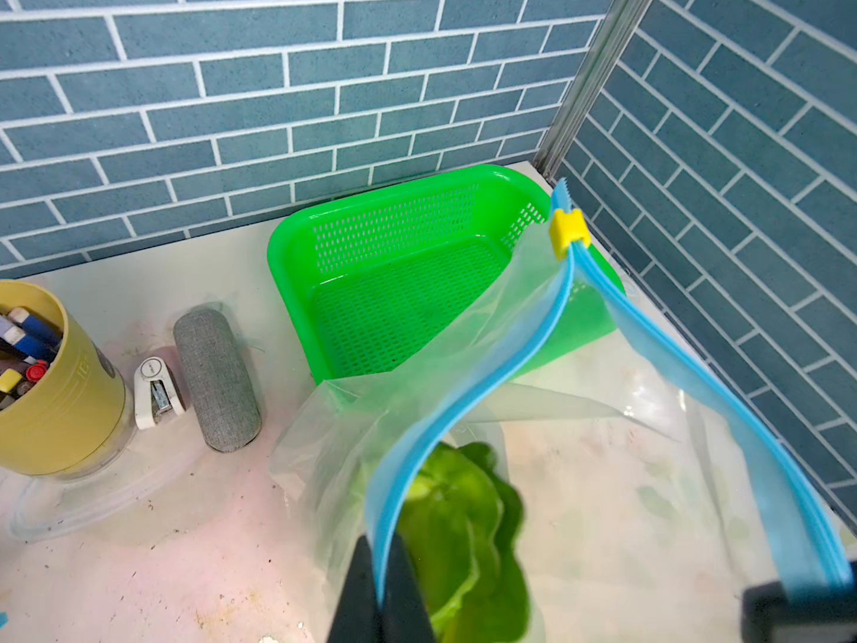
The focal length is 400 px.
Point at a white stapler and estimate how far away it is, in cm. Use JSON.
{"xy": [157, 395], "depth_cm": 40.9}
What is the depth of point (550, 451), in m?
0.459
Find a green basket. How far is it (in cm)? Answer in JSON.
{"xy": [386, 259], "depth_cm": 56.0}
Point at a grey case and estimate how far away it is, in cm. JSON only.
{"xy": [216, 375], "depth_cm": 41.7}
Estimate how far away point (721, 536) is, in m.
0.440
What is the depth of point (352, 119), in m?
0.530
